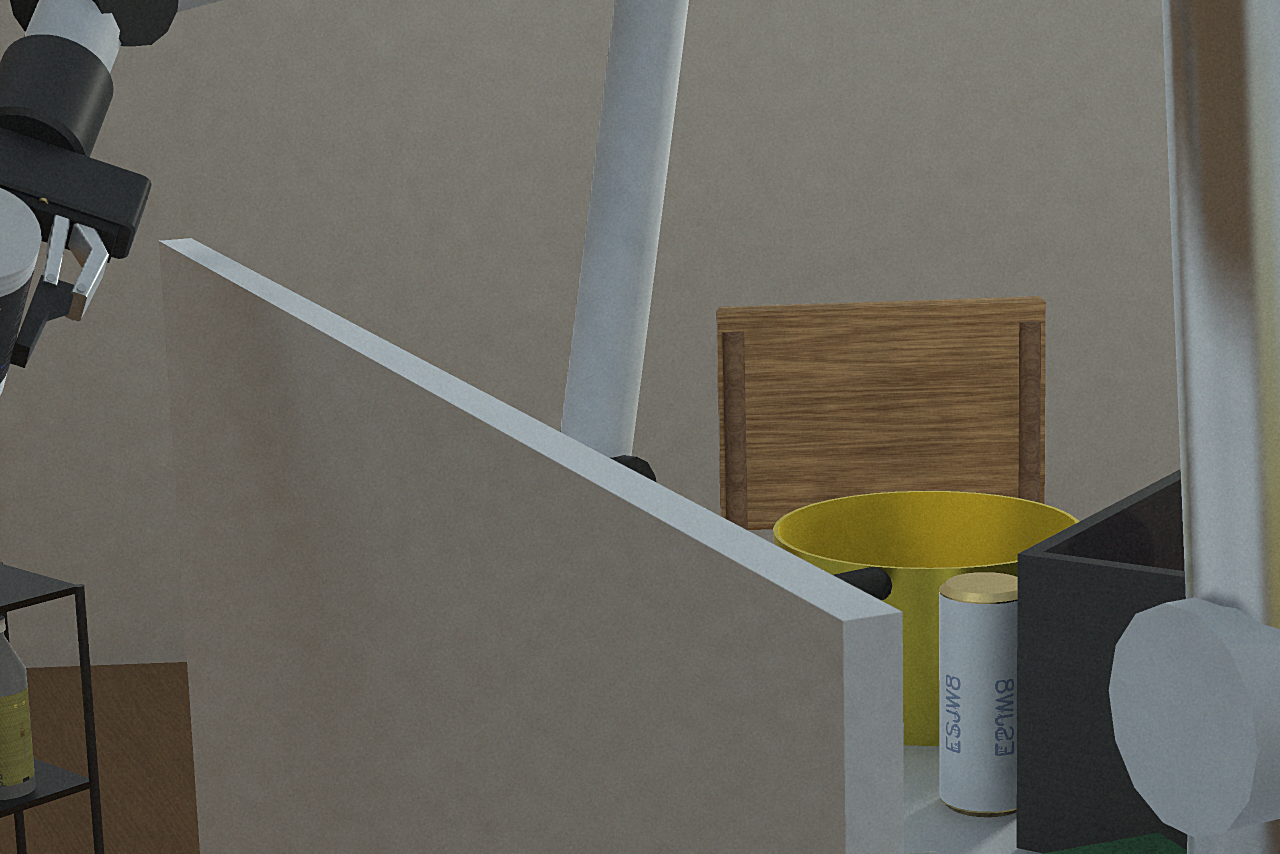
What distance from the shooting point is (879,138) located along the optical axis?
15.229 ft

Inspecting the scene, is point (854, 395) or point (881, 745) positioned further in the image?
point (854, 395)

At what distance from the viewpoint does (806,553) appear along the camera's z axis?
5.434 ft

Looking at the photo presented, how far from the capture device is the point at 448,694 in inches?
45.55

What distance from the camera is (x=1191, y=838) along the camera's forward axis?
3.826 ft

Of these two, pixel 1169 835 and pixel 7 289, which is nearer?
pixel 7 289

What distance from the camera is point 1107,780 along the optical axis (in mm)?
1431

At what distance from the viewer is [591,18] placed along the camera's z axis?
4.578 m

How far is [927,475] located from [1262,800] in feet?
7.579

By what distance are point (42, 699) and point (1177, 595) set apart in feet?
11.494

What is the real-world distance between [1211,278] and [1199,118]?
2.63 inches

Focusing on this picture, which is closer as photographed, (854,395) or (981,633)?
(981,633)

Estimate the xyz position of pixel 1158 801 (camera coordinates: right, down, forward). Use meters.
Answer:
(0.226, 0.163, 1.150)

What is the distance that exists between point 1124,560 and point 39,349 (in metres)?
3.416

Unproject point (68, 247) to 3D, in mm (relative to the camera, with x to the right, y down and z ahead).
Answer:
(-282, -89, 1301)

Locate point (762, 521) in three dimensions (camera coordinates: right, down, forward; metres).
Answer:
(0.158, 0.122, 3.408)

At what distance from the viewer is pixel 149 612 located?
4775mm

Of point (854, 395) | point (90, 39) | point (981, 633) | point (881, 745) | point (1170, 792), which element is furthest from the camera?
point (854, 395)

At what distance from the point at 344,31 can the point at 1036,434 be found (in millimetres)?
1709

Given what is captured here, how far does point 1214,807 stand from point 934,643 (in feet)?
1.687

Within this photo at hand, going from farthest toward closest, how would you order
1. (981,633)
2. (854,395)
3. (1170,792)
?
(854,395) → (981,633) → (1170,792)

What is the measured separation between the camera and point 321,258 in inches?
183.04

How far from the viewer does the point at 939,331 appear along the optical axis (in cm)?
336.4
